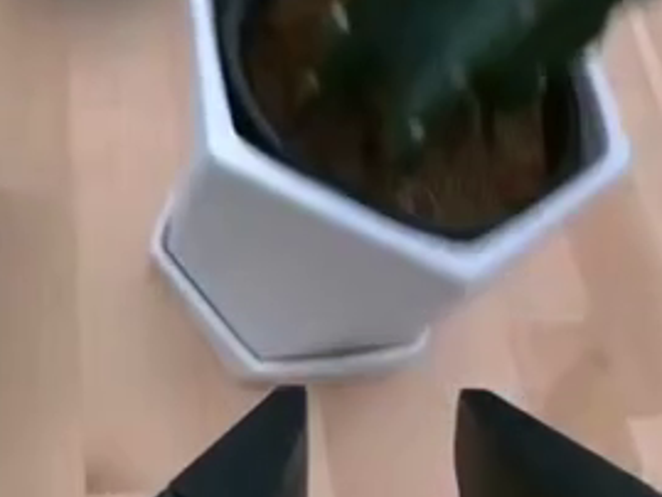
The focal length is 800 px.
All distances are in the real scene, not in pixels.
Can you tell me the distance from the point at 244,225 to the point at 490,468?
6.02 inches

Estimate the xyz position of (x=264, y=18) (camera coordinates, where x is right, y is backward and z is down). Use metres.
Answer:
(-0.021, -0.250, -0.071)

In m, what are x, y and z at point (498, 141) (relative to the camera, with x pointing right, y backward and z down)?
(0.052, -0.254, -0.033)

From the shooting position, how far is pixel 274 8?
25.3 cm

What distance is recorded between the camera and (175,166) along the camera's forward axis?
36.0 centimetres

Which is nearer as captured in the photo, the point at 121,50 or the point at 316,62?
the point at 316,62

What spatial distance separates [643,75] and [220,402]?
313 millimetres

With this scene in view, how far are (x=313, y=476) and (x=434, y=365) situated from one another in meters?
0.074

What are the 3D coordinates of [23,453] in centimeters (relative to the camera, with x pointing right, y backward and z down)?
(-11.5, -28.9, 7.6)

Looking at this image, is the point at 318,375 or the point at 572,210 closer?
the point at 572,210

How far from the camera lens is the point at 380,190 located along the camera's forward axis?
236 millimetres

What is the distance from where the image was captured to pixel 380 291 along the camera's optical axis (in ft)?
0.749

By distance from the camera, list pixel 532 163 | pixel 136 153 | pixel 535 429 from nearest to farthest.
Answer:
pixel 535 429 < pixel 532 163 < pixel 136 153

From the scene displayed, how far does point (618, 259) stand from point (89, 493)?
0.896ft

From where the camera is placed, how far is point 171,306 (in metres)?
0.330

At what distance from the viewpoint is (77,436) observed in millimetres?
297

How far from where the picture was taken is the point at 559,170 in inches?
9.95

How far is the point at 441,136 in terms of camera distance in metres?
0.238

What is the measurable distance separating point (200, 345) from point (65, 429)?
0.204ft

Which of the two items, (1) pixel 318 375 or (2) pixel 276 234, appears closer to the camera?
(2) pixel 276 234

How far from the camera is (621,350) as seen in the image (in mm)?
378

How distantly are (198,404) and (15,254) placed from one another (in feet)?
0.319

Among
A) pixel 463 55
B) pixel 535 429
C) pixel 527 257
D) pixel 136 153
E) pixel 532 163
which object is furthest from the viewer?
pixel 527 257
